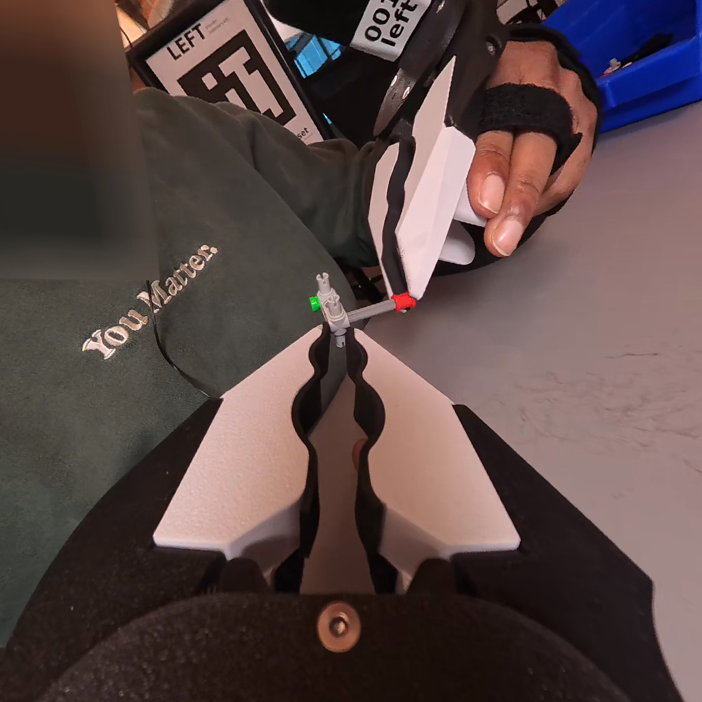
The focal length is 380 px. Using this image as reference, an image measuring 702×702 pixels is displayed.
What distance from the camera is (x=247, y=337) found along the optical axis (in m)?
0.286

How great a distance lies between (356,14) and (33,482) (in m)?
0.297

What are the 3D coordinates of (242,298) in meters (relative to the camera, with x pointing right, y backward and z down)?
(-0.085, -0.294, -0.041)

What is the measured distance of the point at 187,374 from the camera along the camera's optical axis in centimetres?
25.1

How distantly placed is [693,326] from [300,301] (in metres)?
0.252

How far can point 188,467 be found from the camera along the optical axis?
2.95 inches

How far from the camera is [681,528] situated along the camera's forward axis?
124 mm

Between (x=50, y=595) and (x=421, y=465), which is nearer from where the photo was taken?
(x=50, y=595)

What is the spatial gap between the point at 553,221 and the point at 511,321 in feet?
0.410

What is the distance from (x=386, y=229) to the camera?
0.558ft

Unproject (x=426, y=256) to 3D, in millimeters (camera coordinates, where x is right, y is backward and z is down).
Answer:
(29, -147, -36)

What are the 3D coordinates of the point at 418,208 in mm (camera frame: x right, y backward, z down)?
(26, -149, -55)

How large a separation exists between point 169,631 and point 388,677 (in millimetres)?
28

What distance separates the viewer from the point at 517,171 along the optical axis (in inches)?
6.21

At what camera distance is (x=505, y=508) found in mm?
69

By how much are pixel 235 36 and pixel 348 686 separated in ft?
2.859

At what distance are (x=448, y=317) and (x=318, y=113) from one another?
0.643m

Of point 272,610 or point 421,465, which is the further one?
point 421,465

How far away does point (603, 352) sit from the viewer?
0.194 meters

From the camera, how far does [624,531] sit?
0.435ft
